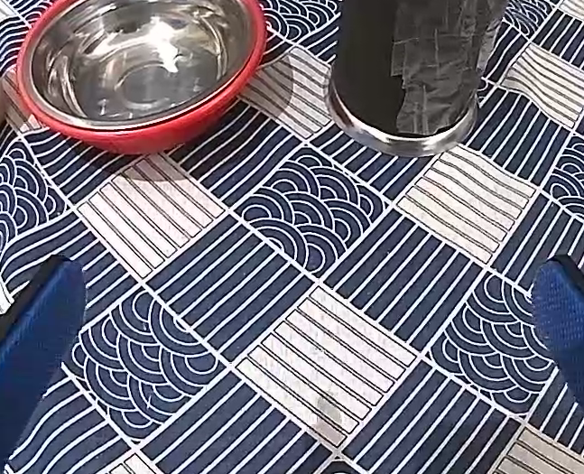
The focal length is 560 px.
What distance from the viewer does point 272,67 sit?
0.42m

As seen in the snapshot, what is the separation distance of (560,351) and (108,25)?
1.301 feet

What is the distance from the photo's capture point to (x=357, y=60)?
0.34m

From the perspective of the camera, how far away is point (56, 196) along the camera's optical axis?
362mm

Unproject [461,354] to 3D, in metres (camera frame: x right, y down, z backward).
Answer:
(0.098, 0.073, -0.315)

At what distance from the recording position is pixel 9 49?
0.43 meters

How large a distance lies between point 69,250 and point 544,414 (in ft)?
1.01

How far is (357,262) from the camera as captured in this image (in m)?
0.34

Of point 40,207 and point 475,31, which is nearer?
point 475,31

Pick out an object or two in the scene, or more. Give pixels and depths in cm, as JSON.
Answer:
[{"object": "red bowl", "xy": [142, 59], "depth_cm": 39.9}, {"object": "patterned cloth", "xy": [354, 284], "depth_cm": 33.7}, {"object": "black cylindrical holder", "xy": [426, 41], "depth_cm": 29.3}]

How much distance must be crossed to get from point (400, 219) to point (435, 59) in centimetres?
10.7

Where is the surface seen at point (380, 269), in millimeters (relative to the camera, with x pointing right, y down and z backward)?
(54, 21, -342)

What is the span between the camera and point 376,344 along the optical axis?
1.047ft

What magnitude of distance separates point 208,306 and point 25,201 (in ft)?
0.49

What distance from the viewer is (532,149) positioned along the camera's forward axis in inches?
15.04

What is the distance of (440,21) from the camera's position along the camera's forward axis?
281 mm

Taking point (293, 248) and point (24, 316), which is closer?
point (24, 316)

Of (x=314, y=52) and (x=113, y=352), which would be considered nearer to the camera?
(x=113, y=352)
